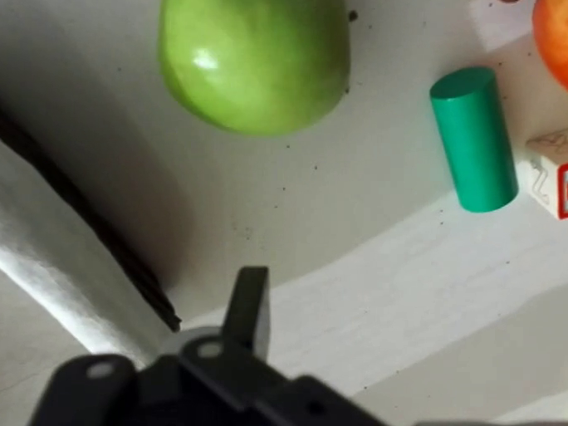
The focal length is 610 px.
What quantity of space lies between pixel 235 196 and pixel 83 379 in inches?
7.29

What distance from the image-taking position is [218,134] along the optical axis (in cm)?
27.2

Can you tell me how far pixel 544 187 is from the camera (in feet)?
0.945

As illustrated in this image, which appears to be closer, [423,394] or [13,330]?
[13,330]

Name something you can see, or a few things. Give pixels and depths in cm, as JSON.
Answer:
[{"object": "green apple", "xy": [254, 31], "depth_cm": 19.6}, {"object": "green cylinder", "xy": [476, 139], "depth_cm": 26.2}]

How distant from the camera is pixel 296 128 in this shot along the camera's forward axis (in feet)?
0.733

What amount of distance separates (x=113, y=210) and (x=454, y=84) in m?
0.163

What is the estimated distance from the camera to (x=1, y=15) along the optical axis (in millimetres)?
240

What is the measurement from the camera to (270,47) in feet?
0.650

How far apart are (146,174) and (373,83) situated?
0.357 ft

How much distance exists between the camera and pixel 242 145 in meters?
0.276

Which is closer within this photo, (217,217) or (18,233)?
(18,233)

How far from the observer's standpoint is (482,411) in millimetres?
377

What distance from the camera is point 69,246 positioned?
8.20 inches

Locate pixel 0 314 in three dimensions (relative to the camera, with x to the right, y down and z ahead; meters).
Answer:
(-0.137, 0.049, 0.301)

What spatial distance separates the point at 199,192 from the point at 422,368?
171mm

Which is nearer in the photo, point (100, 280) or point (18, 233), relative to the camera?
point (18, 233)

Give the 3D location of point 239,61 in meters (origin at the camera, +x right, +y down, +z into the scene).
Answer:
(-0.014, -0.049, 0.199)
